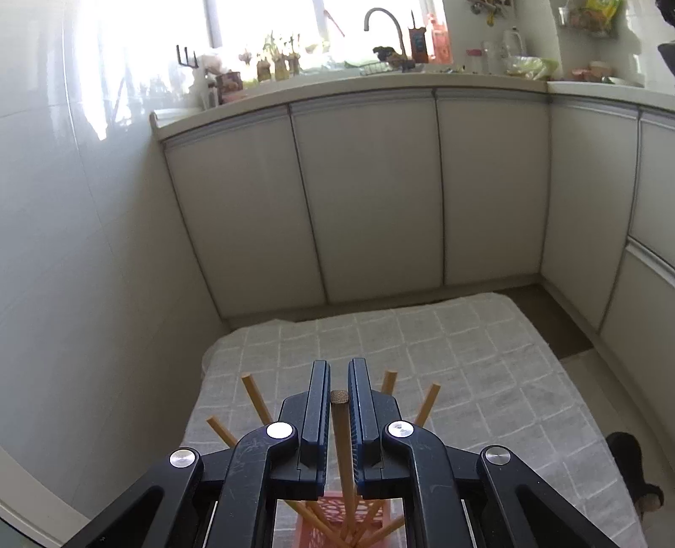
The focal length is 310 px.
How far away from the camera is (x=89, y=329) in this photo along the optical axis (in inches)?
17.83

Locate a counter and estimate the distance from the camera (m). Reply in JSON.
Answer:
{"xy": [379, 87], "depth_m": 0.698}

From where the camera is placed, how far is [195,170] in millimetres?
805

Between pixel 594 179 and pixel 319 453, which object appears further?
pixel 594 179

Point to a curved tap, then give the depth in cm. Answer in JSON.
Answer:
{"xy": [401, 41], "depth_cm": 92.6}

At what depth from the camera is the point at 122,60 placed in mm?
511

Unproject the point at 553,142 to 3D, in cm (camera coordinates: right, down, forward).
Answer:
(67.2, -44.5, 75.0)

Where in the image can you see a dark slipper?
(632,467)

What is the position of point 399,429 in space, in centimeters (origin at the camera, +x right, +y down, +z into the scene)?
(1.4, 3.4, 6.7)

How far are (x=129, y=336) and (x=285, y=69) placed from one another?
47.72 inches

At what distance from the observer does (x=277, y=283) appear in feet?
3.280

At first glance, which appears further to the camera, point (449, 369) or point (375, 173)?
point (375, 173)

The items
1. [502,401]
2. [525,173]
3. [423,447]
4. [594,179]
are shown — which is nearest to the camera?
[423,447]

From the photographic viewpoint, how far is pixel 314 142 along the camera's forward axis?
781 millimetres

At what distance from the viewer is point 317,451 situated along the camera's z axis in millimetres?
64

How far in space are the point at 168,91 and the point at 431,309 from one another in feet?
3.315

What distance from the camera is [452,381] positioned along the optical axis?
0.425 metres

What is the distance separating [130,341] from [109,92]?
23.58 inches

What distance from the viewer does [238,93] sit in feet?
3.708

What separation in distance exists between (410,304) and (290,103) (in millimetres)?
735
